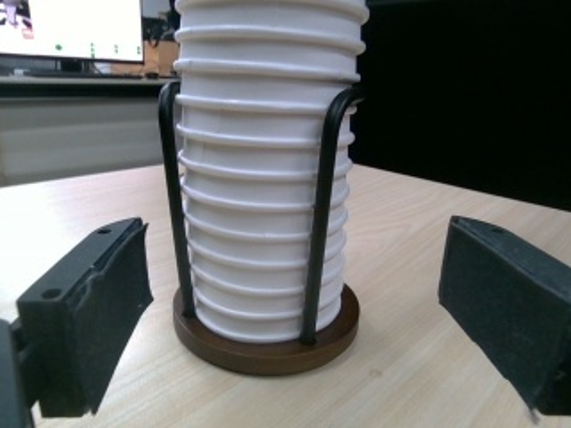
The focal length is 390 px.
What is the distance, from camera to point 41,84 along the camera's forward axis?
3.911 feet

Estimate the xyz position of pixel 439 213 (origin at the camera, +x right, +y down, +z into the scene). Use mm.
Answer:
(168, -1, 436)

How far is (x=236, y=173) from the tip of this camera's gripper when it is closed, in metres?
0.056

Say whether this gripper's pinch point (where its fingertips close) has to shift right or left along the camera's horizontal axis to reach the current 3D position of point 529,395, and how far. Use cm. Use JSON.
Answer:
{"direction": "right", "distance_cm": 4.3}

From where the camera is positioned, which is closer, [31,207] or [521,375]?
[521,375]

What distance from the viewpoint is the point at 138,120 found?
153.2 centimetres

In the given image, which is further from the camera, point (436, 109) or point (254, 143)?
point (436, 109)

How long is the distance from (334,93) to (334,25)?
0.026 meters

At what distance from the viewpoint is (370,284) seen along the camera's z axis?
0.905 feet

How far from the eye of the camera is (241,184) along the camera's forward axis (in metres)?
0.164

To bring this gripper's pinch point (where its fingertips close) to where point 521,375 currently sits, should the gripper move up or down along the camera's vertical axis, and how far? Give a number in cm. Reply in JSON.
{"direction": "down", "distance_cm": 2.3}

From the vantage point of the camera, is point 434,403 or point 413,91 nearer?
point 434,403

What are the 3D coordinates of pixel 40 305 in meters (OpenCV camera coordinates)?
(-0.041, 0.015, 0.061)

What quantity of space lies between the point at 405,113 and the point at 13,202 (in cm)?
77.7

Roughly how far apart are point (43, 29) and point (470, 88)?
5.048ft

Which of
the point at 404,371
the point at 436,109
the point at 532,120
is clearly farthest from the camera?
the point at 436,109

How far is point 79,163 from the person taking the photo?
55.37 inches

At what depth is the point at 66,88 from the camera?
125.3 cm

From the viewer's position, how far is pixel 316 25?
149mm

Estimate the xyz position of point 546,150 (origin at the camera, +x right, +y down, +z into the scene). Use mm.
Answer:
(468, -114, 728)

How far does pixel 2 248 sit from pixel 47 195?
145 mm

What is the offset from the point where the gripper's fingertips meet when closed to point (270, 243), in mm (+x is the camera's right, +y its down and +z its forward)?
(-8, 5, 57)

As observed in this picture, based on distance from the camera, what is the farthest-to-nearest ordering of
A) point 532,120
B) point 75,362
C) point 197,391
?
1. point 532,120
2. point 197,391
3. point 75,362

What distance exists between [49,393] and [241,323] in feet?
0.404

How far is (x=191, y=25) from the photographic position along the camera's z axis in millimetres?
154

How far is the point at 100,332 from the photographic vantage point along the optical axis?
0.238ft
